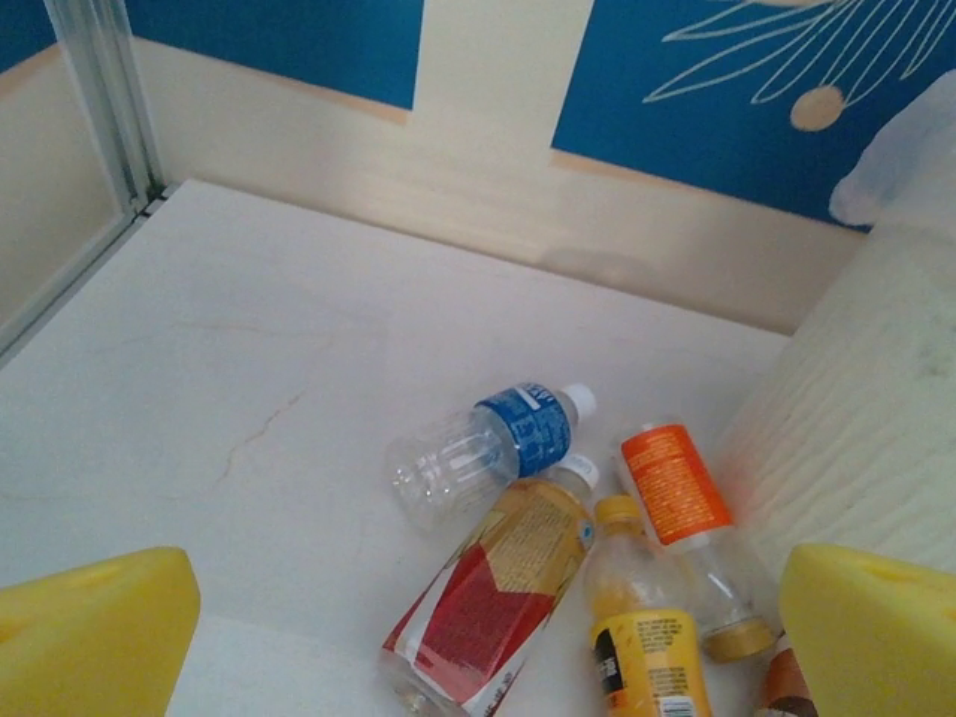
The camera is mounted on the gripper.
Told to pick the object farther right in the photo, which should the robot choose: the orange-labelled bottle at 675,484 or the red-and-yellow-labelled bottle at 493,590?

the orange-labelled bottle

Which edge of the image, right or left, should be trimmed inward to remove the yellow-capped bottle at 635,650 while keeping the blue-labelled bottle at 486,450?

right

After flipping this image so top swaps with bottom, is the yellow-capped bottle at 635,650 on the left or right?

right

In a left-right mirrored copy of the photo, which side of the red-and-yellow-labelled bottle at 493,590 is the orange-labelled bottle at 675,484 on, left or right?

left

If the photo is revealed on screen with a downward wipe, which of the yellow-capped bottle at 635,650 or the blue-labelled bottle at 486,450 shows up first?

the blue-labelled bottle

